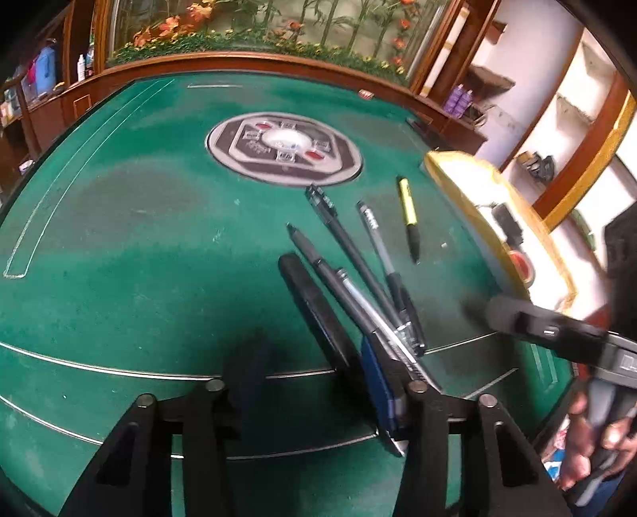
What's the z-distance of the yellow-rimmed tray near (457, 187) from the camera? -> About 264 mm.
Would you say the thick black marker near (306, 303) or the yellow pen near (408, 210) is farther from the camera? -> The yellow pen.
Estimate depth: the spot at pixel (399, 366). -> Somewhere near 87 mm.
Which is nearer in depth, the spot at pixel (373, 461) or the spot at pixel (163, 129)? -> Looks like the spot at pixel (373, 461).
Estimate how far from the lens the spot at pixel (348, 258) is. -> 188 mm, roughly.
